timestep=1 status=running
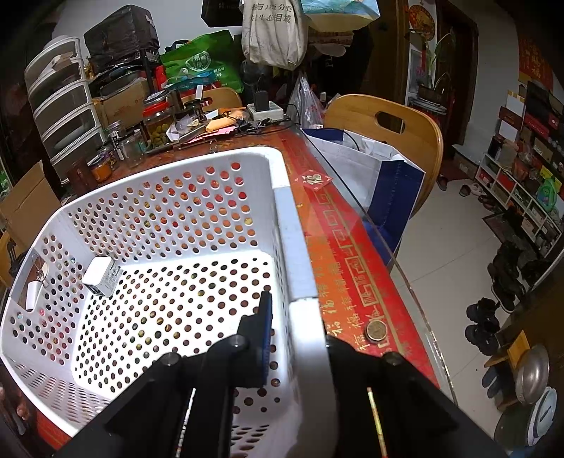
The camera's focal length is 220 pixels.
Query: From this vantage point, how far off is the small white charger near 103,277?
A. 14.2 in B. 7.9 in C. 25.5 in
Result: B
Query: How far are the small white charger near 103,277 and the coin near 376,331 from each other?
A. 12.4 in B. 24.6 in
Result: A
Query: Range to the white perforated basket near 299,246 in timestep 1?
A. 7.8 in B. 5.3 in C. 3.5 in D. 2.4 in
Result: C
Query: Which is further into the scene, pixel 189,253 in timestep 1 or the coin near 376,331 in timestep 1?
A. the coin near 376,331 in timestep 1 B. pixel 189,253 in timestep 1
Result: B
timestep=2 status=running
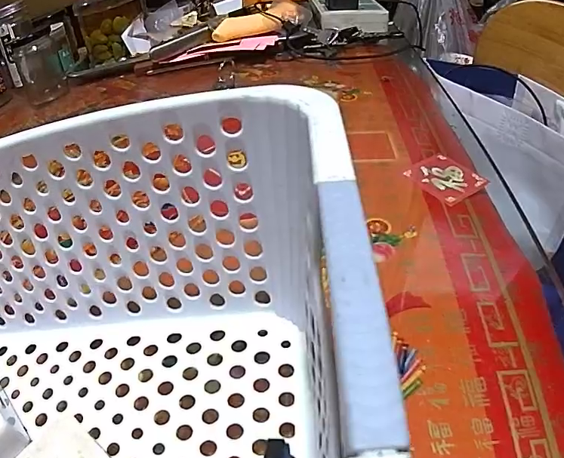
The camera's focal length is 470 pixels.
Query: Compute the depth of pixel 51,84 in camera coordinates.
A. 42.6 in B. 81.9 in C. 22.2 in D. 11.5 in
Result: C
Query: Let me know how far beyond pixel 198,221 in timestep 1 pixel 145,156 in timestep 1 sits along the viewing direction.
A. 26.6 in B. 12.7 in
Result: B
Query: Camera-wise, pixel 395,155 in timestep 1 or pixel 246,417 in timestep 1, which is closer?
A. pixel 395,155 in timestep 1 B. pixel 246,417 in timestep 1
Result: B
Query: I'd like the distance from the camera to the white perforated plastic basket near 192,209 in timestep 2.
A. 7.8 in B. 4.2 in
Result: A
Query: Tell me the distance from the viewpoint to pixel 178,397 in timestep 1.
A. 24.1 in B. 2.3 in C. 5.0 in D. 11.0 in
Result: B
